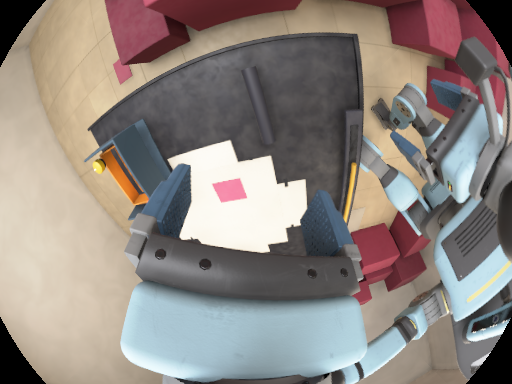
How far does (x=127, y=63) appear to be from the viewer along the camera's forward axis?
0.500 metres

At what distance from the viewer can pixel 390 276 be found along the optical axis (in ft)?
5.034

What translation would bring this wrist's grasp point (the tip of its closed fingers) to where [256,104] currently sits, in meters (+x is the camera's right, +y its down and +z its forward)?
(0.004, -0.207, 0.233)

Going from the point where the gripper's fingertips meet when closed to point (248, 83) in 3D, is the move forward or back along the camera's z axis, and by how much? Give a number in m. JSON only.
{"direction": "forward", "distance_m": 0.202}

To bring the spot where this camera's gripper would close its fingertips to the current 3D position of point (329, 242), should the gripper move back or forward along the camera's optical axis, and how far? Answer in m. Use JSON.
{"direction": "back", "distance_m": 0.035}

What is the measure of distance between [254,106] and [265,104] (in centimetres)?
2.7

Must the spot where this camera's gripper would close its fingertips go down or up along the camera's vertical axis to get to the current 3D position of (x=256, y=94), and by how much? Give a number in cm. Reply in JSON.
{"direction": "up", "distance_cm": 22.6}

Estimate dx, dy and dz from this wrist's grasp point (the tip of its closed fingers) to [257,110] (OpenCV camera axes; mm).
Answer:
(7, -196, 244)

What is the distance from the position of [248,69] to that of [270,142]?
0.632 feet

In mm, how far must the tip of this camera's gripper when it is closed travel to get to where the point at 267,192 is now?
451

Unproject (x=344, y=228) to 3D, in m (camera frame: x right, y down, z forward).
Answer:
(0.056, 0.023, 0.098)

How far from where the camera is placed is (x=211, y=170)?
0.522 meters

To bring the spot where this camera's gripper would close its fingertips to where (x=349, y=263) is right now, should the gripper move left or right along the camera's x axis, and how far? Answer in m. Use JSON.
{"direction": "right", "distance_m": 0.049}

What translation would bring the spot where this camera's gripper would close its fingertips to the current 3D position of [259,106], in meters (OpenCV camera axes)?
(0.011, -0.203, 0.236)

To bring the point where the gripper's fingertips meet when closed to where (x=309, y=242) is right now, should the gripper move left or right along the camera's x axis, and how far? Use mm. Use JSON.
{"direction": "right", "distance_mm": 44}

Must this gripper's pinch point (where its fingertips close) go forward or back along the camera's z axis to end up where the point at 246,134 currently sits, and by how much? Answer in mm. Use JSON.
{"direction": "forward", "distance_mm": 320}

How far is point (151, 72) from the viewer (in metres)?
0.742

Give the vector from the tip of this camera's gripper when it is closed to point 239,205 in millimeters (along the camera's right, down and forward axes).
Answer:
(-57, 46, 491)

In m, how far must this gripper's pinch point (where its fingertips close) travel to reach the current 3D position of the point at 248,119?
0.350
